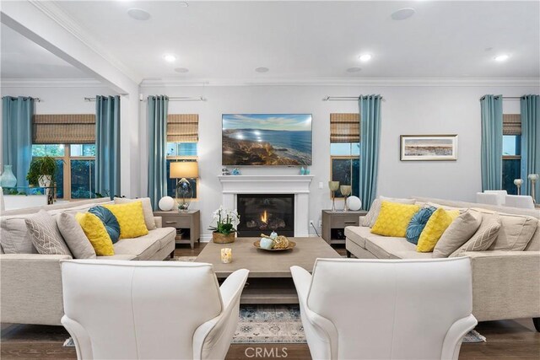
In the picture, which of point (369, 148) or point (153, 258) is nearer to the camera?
point (153, 258)

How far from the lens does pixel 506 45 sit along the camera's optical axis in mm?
3705

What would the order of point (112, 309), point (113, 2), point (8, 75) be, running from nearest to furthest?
point (112, 309)
point (113, 2)
point (8, 75)

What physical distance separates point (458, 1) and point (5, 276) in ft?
14.5

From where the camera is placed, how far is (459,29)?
3.30m

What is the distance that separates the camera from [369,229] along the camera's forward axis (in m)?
3.61

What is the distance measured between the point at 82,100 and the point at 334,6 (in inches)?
180

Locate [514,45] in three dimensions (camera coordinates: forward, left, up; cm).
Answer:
(371, -319, 177)

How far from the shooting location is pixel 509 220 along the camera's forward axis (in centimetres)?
215

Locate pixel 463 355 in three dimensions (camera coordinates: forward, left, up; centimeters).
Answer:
(181, -124, -112)

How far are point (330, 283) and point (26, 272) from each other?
6.75 feet

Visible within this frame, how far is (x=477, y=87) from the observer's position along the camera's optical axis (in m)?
5.03

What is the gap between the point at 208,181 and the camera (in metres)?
5.01

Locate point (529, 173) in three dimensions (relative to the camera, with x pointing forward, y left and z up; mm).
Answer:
(4941, -4523, 118)

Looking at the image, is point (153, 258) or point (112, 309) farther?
point (153, 258)

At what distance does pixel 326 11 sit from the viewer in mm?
2914

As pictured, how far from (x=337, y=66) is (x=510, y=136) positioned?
3506mm

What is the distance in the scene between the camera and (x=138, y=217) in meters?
3.29

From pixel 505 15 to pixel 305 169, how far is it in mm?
3128

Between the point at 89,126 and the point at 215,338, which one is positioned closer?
the point at 215,338

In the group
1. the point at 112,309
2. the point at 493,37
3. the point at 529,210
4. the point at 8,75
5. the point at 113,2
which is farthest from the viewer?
the point at 8,75

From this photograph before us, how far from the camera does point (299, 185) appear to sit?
488 cm

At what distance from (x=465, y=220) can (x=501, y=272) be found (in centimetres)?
41
